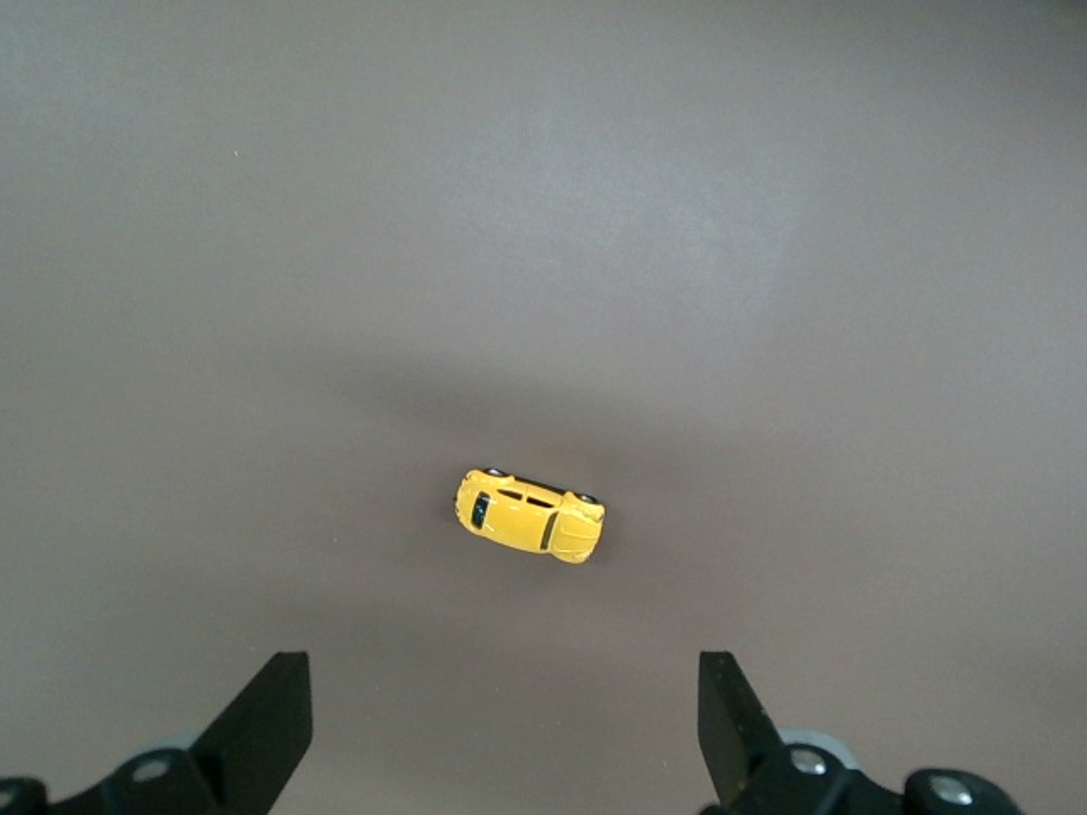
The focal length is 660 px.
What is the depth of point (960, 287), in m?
0.446
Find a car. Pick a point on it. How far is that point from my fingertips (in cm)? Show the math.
Where the fingertips would meet: at (507, 663), depth ≈ 16.4 cm
Car: at (530, 517), depth ≈ 45.1 cm
Forward = object depth - fingertip depth = 45.1 - 16.4 = 28.7 cm
Right of the fingertips ≈ -0.2 cm
Down from the fingertips ≈ 0.8 cm
Distance = √(forward² + right² + down²) = √(28.7² + (-0.2)² + 0.8²) = 28.7 cm
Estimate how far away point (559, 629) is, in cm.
50.2
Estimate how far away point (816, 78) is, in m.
0.427
